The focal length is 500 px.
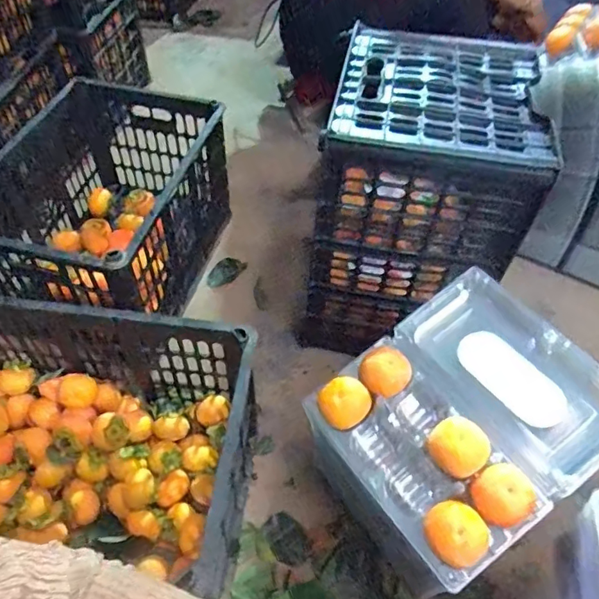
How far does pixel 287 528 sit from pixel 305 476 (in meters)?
0.093

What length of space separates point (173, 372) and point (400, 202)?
1.436ft

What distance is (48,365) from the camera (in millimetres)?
834

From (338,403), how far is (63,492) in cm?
46.2

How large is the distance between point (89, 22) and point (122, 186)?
15.93 inches

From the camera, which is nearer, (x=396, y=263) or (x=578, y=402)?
(x=578, y=402)

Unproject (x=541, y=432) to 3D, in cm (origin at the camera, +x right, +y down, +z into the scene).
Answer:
(27.8, 15.4, 58.3)

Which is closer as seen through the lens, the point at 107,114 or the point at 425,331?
the point at 425,331

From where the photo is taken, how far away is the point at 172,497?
2.342 ft

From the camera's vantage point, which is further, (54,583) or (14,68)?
(14,68)

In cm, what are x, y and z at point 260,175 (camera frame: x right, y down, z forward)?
(-12.4, -39.0, 160.4)

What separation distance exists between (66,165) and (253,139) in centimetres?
58.7

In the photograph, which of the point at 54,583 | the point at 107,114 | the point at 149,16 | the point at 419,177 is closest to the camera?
the point at 54,583

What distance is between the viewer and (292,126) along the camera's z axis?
1.540m

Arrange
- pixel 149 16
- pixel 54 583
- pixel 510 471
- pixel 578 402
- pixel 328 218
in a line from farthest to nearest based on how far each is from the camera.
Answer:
1. pixel 149 16
2. pixel 328 218
3. pixel 578 402
4. pixel 510 471
5. pixel 54 583

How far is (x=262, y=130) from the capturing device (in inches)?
62.01

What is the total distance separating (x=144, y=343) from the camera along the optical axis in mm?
759

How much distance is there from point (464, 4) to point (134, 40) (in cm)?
93.0

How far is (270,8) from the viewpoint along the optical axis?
5.328ft

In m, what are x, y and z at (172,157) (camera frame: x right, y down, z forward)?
(-0.303, -0.338, 1.206)

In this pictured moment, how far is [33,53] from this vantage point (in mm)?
1209

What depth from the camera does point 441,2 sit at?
1247 mm

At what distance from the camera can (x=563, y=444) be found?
57.1cm
